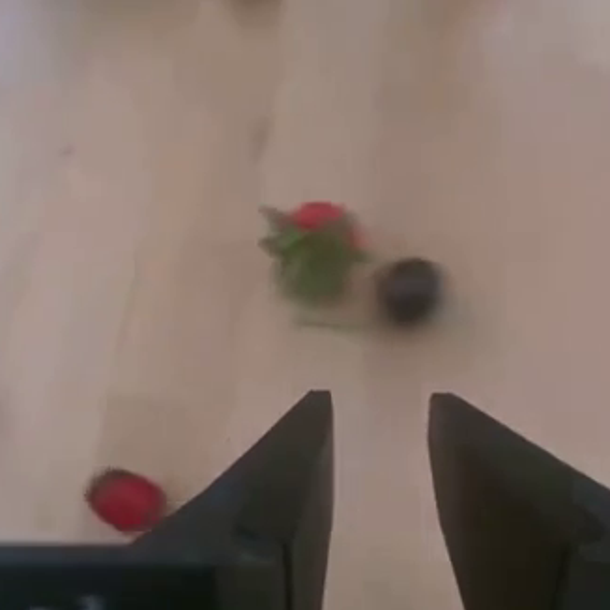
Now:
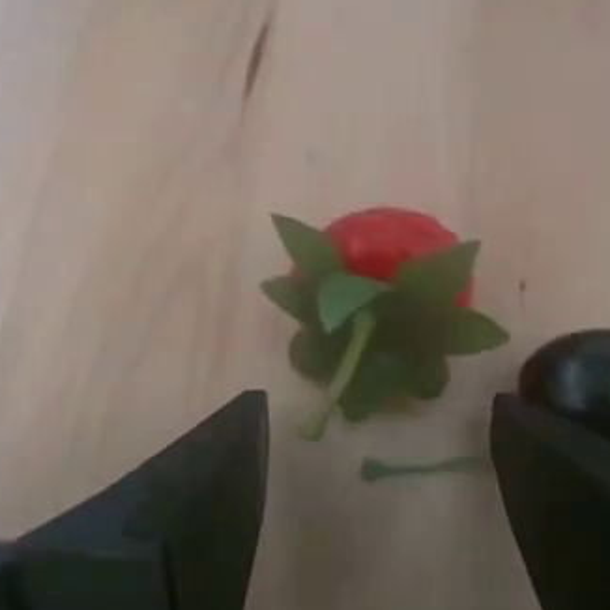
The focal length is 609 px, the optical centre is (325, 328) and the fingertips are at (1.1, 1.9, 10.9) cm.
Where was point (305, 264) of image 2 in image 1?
[278, 230]
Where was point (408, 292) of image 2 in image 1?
[324, 238]
